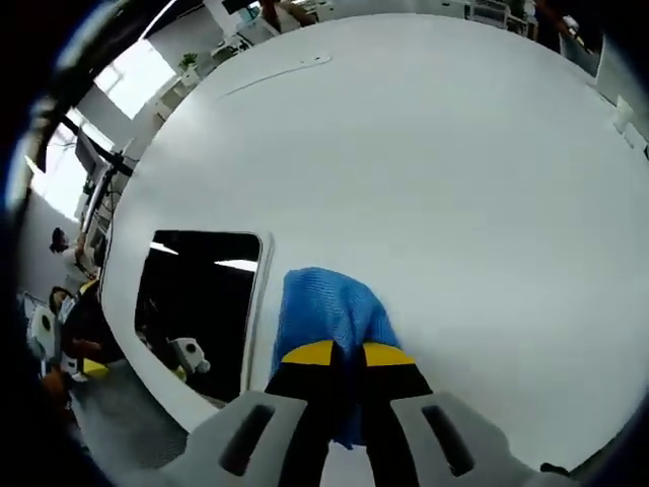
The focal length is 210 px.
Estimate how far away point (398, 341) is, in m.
0.111
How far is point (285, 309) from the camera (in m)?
0.117
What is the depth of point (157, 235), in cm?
20.4
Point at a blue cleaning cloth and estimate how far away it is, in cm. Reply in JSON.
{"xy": [328, 304], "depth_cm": 10.8}
